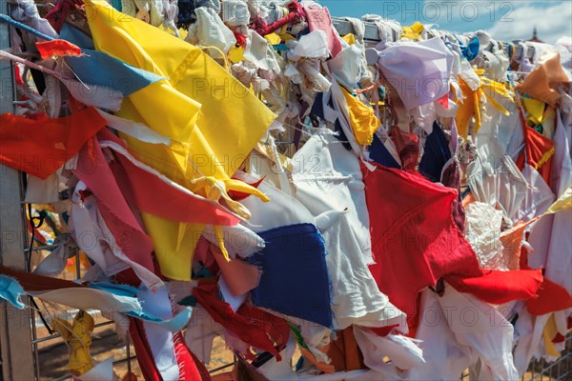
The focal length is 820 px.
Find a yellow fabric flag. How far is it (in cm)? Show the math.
Pixel: (77, 341)
Opposite edges: (77, 312), (81, 374)
Size in pixels = √((81 - 77)² + (374 - 312)²) = 62 px
True size ≈ 10.2 cm
Depth = focal length · true size / size in pixels = 820 · 10.2 / 62 = 134.9 cm
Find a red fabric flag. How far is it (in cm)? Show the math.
Pixel: (413, 235)
Opposite edges: (392, 169), (415, 315)
Size in pixels = √((415 - 392)² + (315 - 169)²) = 148 px
True size ≈ 31.4 cm
Depth = focal length · true size / size in pixels = 820 · 31.4 / 148 = 174.0 cm
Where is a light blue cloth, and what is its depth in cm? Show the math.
Pixel: (104, 66)
Opposite edges: (60, 37), (142, 88)
Size in pixels = √((142 - 60)² + (88 - 37)²) = 97 px
True size ≈ 15.2 cm
Depth = focal length · true size / size in pixels = 820 · 15.2 / 97 = 128.5 cm
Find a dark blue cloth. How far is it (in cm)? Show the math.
Pixel: (294, 273)
Opposite edges: (281, 227), (306, 319)
Size in pixels = √((306 - 281)² + (319 - 227)²) = 95 px
True size ≈ 17.1 cm
Depth = focal length · true size / size in pixels = 820 · 17.1 / 95 = 147.6 cm
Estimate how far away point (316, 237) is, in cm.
147.8
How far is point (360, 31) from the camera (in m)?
1.726
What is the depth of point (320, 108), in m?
1.650
